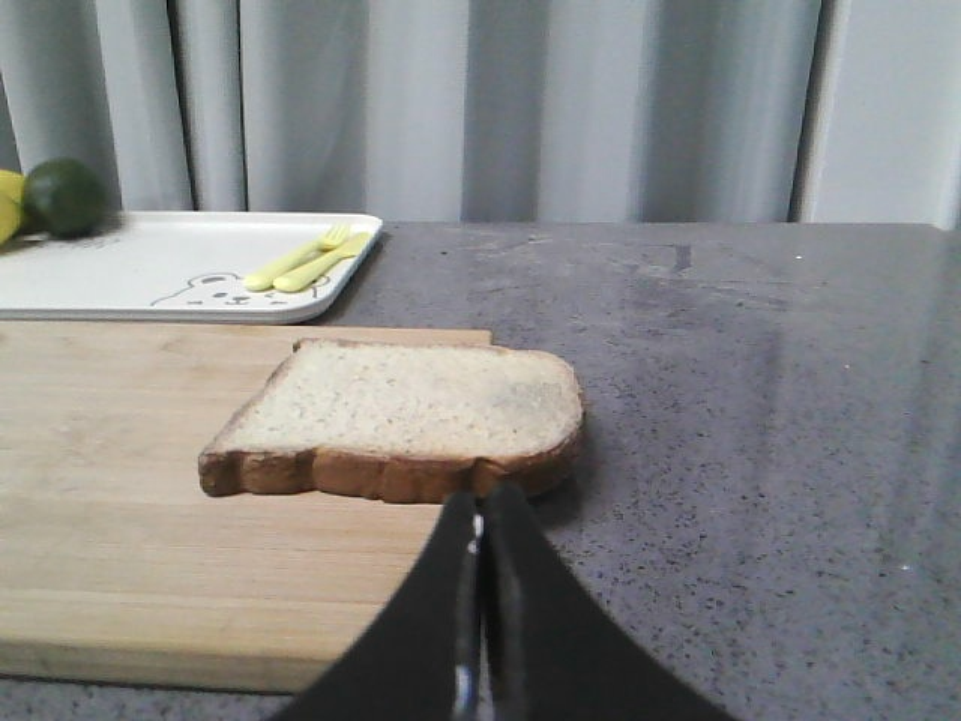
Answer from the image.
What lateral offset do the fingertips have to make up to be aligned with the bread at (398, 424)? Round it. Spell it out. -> three centimetres to the left
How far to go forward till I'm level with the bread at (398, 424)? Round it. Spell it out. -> sixteen centimetres
